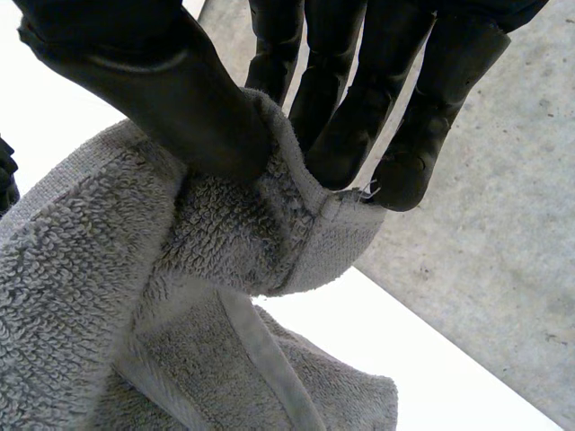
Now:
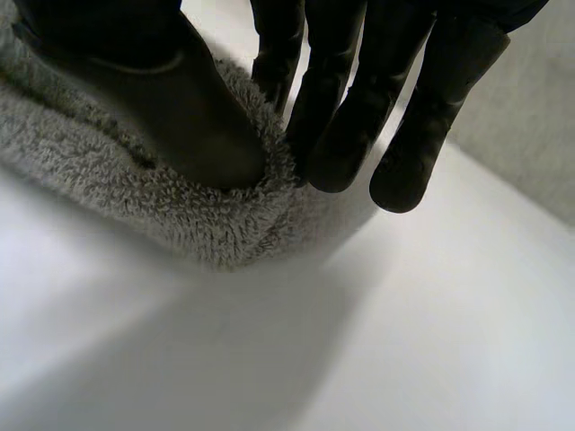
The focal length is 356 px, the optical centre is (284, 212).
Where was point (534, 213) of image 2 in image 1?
[524, 412]
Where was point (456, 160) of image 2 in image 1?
[445, 351]
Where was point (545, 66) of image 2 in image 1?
[510, 275]
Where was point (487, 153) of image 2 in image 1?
[471, 344]
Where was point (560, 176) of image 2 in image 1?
[540, 372]
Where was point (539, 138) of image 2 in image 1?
[515, 335]
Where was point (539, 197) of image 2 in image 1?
[525, 390]
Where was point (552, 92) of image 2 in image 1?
[520, 297]
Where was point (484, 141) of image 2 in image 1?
[467, 332]
